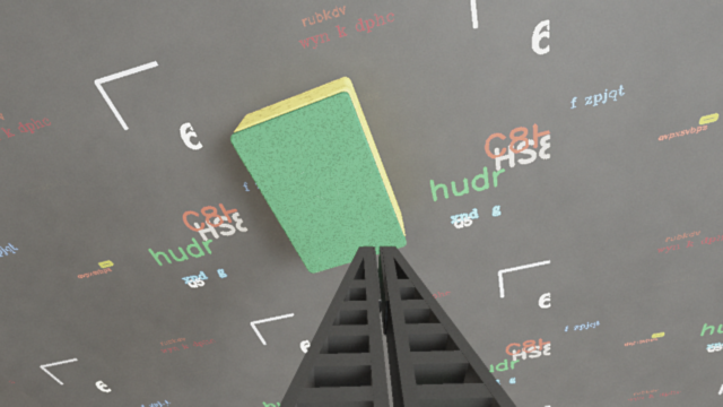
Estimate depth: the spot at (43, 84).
19.8 cm

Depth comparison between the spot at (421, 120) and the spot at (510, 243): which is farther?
The spot at (510, 243)

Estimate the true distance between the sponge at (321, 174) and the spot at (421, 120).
6.6 cm

